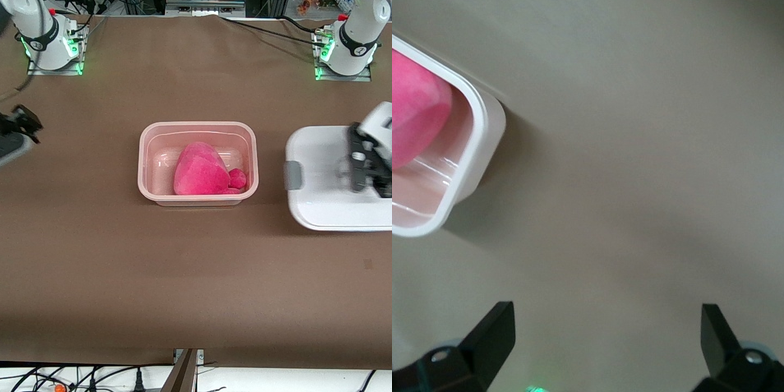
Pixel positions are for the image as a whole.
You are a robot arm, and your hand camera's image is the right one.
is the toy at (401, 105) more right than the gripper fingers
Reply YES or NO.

NO

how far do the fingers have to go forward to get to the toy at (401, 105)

28.9 centimeters

